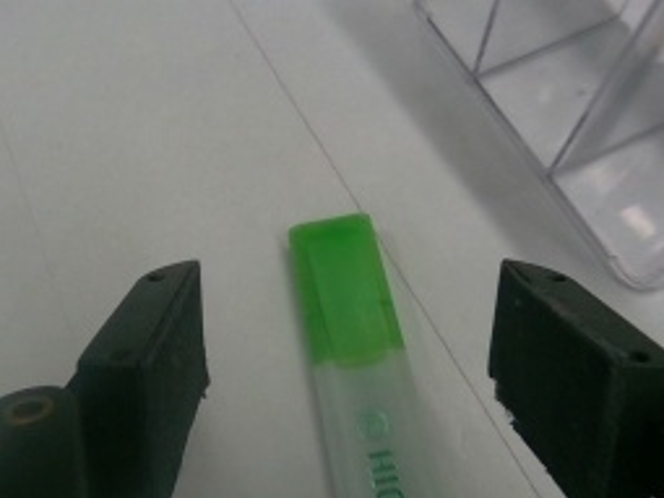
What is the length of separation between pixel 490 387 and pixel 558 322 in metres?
0.074

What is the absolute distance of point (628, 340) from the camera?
74mm

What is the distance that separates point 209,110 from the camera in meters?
0.187

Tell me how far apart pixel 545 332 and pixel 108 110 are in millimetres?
160

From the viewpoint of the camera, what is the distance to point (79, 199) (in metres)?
0.174

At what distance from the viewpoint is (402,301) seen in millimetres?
160

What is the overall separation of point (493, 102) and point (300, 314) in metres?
0.092

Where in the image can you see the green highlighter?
(360, 350)

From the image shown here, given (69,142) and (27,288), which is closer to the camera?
(27,288)

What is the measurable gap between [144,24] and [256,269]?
0.106 meters

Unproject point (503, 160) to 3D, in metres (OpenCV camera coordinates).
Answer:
(0.052, -0.027, 0.178)

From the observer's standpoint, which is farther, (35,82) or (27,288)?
(35,82)

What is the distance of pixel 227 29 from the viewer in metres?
0.202

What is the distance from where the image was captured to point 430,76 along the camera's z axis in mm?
191

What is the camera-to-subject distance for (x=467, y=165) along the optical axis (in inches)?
6.97

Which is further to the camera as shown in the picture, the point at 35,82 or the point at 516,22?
the point at 35,82

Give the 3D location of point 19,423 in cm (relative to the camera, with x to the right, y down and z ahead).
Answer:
(-3.5, 2.0, 6.1)

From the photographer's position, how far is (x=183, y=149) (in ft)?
0.595
